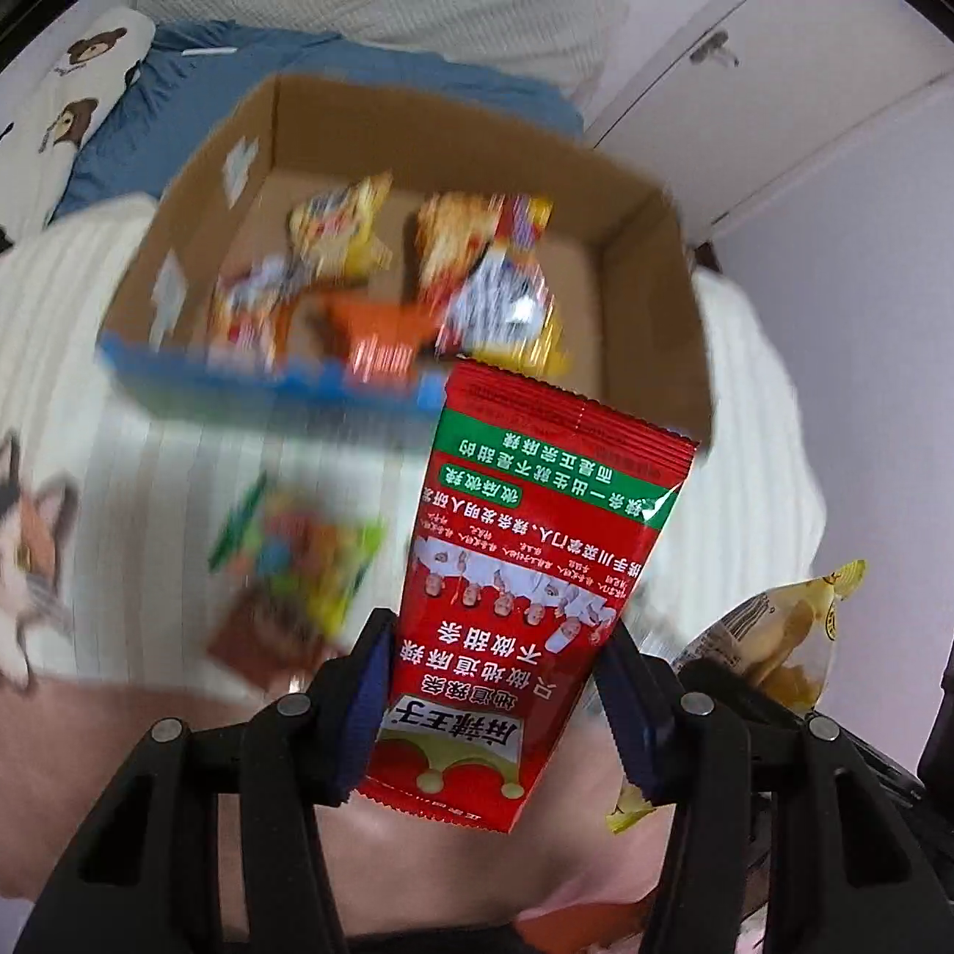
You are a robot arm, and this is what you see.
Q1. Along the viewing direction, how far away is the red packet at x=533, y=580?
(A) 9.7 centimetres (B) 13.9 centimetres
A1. A

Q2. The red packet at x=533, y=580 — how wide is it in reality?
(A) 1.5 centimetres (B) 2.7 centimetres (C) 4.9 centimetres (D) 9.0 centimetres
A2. C

